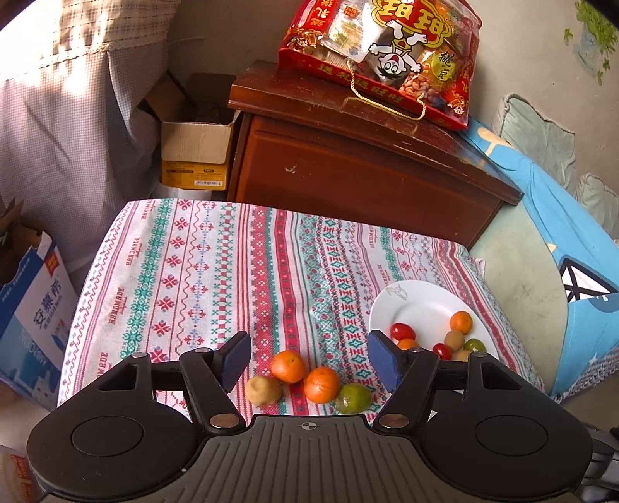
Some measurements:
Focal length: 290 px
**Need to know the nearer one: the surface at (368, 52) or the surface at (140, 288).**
surface at (140, 288)

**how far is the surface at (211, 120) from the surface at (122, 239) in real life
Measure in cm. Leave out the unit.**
41.6

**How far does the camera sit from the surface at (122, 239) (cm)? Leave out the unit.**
28.0

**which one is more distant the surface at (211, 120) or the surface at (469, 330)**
surface at (211, 120)

